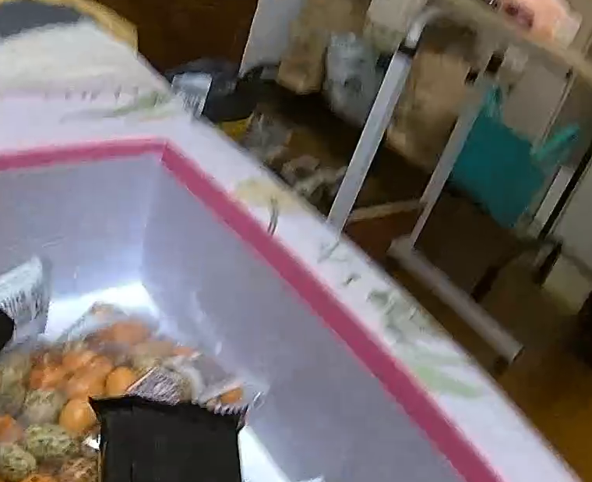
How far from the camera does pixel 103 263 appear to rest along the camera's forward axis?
352 mm

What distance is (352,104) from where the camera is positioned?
5.335ft

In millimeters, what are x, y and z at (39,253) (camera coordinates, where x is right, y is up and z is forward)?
(-148, -4, 316)

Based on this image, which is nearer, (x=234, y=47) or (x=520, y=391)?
(x=520, y=391)

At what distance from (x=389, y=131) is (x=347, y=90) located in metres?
0.178

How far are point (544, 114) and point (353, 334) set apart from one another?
155.9cm

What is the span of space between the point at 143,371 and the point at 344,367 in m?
0.088

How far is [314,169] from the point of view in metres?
1.525

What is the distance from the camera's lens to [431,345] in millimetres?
438

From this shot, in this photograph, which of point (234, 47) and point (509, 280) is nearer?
point (234, 47)

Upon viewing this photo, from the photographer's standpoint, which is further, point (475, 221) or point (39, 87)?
point (475, 221)

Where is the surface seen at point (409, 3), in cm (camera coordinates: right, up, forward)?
(27.3, 55.1, 124.5)

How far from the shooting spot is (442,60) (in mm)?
1368

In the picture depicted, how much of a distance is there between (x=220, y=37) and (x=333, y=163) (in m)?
0.513

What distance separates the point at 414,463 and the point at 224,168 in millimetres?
395

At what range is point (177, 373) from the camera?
249mm

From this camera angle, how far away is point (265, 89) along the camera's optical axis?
1.813 m

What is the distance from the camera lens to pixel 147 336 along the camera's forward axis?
0.278 m

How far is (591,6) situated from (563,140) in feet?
1.521

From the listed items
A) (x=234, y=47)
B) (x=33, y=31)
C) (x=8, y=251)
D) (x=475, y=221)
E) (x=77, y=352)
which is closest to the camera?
(x=77, y=352)

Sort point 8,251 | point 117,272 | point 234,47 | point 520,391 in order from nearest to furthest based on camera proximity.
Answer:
point 8,251 → point 117,272 → point 520,391 → point 234,47

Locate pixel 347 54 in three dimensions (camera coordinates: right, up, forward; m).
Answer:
(0.154, 0.523, 1.571)

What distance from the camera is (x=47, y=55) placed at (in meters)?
0.718
